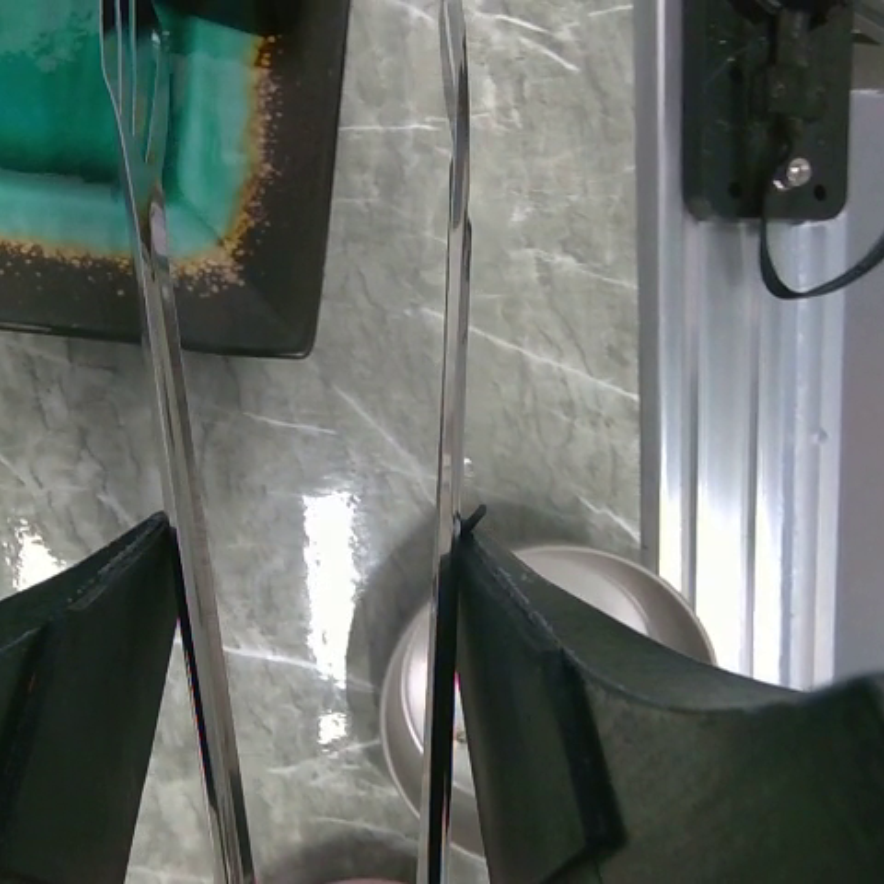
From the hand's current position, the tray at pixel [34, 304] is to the left.
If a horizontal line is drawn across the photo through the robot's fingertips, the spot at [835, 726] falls below it.
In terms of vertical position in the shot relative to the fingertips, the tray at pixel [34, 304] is further up.
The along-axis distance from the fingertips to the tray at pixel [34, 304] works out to 3 inches.
